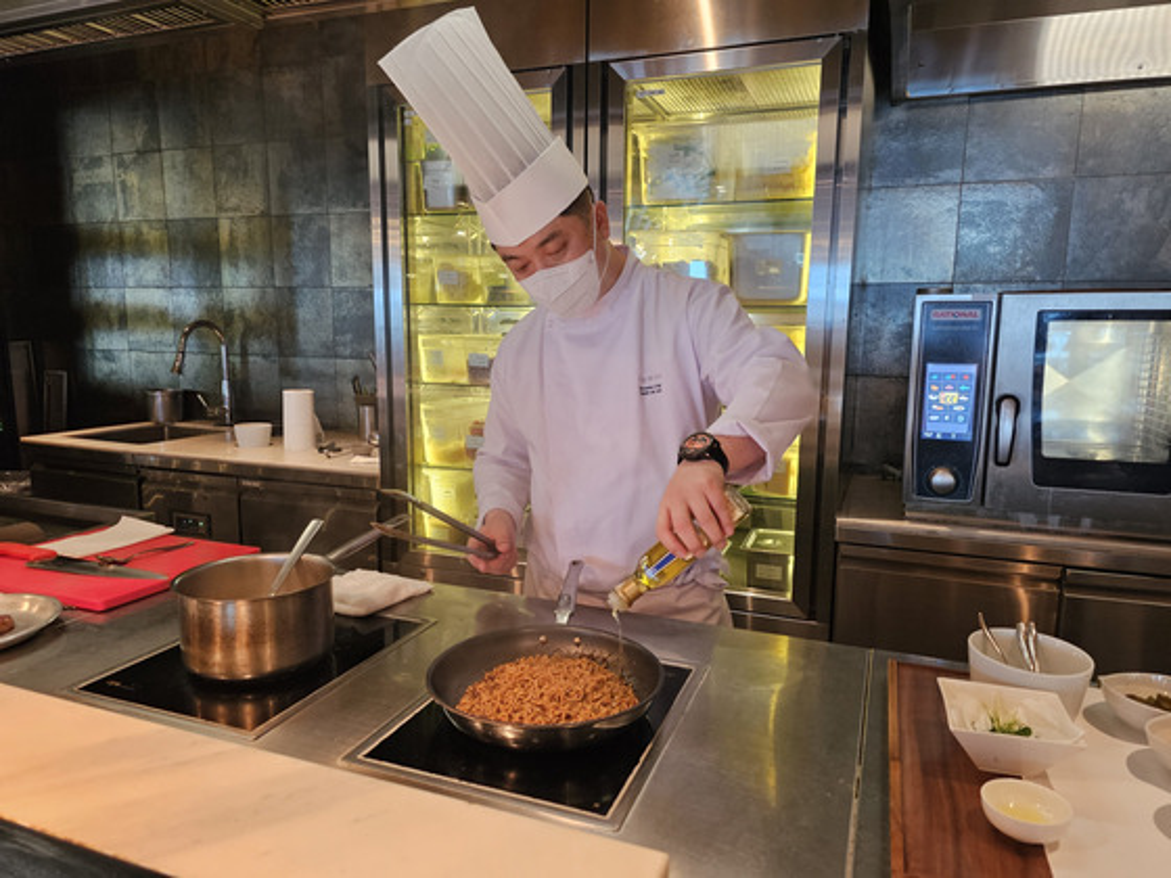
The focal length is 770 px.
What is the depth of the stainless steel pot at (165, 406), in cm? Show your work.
Edges: (148, 405), (183, 405)
Real size ≈ 20.8 cm
Apparent size = 183 − 148 = 35 px
Distance = focal length × real size / apparent size = 770 × 20.8 / 35 = 457.6 cm
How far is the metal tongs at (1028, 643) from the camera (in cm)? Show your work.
Edges: (1026, 622), (1030, 671)
Real size ≈ 8.2 cm
Apparent size = √((1030 − 1026)² + (671 − 622)²) = 49 px
Distance = focal length × real size / apparent size = 770 × 8.2 / 49 = 128.9 cm
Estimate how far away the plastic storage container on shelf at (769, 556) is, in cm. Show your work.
Edges: (769, 529), (769, 591)
Real size ≈ 24.0 cm
Apparent size = 591 − 529 = 62 px
Distance = focal length × real size / apparent size = 770 × 24.0 / 62 = 298.1 cm
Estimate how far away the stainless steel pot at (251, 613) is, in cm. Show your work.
Edges: (178, 617), (334, 617)
Real size ≈ 25.4 cm
Apparent size = 334 − 178 = 156 px
Distance = focal length × real size / apparent size = 770 × 25.4 / 156 = 125.4 cm
